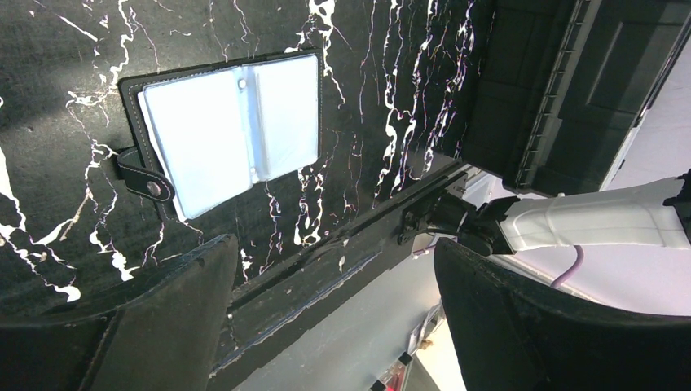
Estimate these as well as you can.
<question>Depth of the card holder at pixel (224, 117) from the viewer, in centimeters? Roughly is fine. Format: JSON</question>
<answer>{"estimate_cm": 25}</answer>
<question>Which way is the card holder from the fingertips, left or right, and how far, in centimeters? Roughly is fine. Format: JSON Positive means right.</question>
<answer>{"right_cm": -8}</answer>
